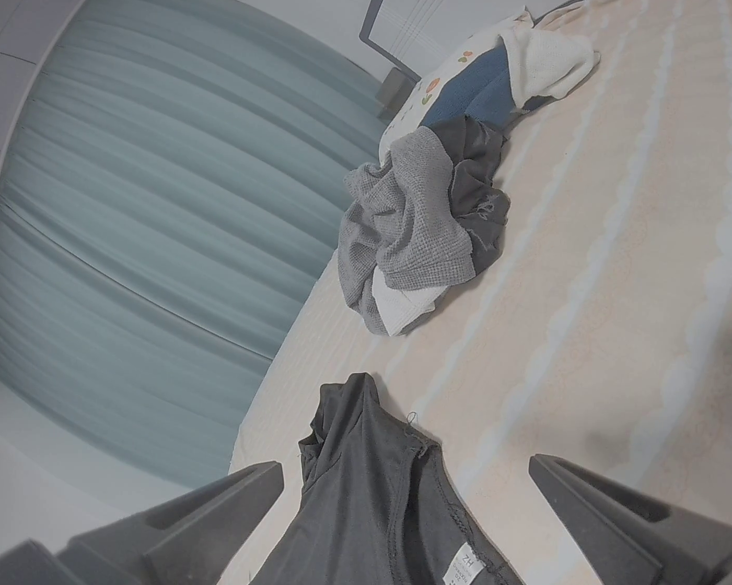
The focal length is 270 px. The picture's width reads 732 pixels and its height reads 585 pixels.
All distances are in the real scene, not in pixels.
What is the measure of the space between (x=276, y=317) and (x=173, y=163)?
3.411 ft

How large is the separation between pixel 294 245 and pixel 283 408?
1029 millimetres

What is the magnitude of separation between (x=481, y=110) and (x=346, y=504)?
1.573ft

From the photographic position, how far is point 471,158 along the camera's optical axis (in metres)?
0.29

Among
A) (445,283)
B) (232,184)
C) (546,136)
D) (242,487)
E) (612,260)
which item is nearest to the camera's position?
(242,487)

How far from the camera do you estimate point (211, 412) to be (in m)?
1.68

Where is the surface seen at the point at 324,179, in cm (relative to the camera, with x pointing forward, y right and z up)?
(143.5, -22.9, 61.4)

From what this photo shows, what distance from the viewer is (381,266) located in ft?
0.84

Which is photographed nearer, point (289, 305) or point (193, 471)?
point (289, 305)

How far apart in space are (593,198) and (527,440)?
7.12 inches

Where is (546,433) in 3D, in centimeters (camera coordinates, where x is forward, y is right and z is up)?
(11.2, 9.6, -7.4)

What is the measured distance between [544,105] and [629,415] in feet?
1.29

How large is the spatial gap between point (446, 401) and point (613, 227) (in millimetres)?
175

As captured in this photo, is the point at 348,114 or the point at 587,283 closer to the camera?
the point at 587,283

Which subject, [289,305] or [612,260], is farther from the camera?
[289,305]

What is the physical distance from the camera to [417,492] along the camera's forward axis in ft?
0.52

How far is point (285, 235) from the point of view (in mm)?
1467

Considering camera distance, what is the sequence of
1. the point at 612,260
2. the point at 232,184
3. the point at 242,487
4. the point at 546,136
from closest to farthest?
the point at 242,487 → the point at 612,260 → the point at 546,136 → the point at 232,184

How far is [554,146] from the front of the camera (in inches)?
9.02

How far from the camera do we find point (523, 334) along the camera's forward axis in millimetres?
162

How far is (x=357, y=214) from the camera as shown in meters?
0.37

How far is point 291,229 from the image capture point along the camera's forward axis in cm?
146.4

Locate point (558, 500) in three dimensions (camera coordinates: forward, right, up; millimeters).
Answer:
(54, 57, -62)
